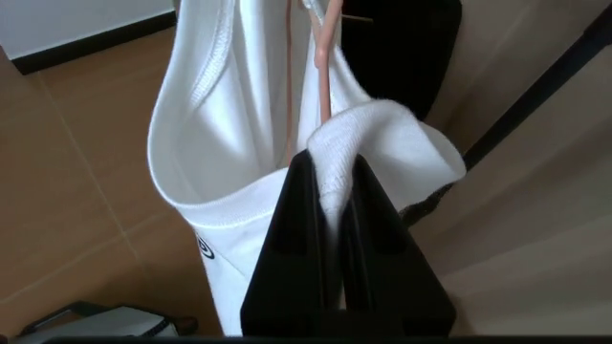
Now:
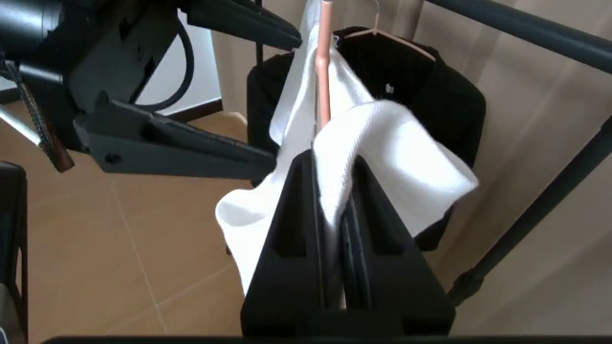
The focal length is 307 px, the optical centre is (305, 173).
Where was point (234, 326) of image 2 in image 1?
hidden
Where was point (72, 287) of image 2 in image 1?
[29, 218]
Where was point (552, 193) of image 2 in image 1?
[520, 108]
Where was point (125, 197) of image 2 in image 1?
[75, 123]
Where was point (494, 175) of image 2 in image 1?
[463, 94]
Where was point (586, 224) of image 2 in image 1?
[544, 142]
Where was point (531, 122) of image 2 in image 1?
[508, 34]
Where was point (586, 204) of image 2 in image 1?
[548, 122]
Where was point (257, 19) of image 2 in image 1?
out of view
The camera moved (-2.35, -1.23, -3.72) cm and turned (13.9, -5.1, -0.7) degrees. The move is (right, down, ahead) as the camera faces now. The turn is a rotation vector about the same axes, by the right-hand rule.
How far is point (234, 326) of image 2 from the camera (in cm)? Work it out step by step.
Match in image 1: hidden, so can't triangulate
Depth ~ 112.2 cm
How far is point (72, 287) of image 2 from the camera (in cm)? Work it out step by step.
Match in image 1: (29, 218)
Lens distortion: too large to triangulate
Depth ~ 117.8 cm
